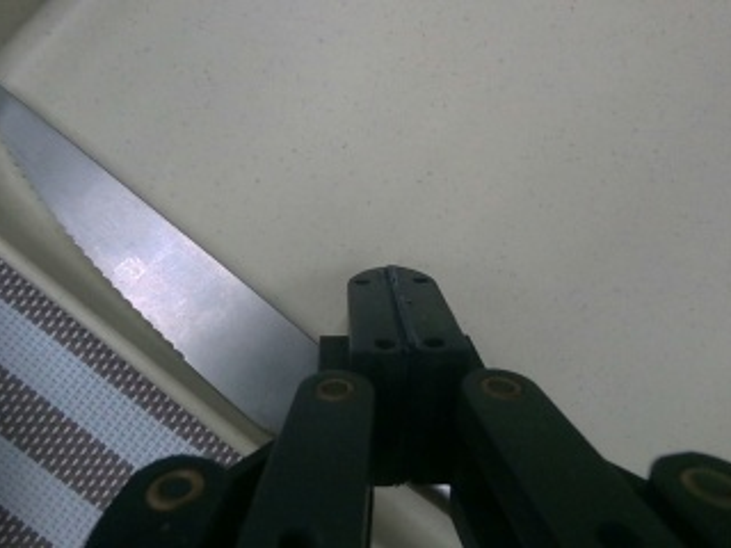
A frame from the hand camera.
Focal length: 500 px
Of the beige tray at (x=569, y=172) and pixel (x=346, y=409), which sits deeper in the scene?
the beige tray at (x=569, y=172)

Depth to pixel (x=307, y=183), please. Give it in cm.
about 12.2cm

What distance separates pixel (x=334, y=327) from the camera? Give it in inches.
about 4.0in

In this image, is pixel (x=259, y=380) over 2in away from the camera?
yes

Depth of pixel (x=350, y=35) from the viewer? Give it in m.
about 0.125m

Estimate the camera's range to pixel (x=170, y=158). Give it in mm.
about 117mm

